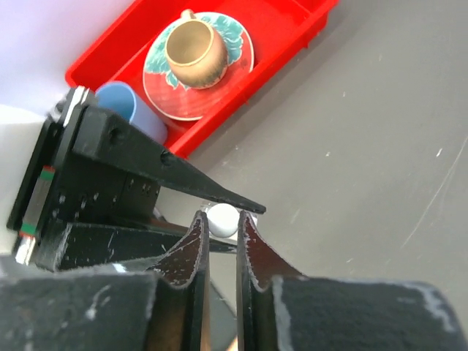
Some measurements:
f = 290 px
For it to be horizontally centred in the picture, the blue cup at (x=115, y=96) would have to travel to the right.
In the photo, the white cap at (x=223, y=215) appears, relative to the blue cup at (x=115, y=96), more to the right.
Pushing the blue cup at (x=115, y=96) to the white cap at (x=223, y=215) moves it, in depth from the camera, closer
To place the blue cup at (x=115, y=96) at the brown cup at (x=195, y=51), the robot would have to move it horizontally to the right in the image.
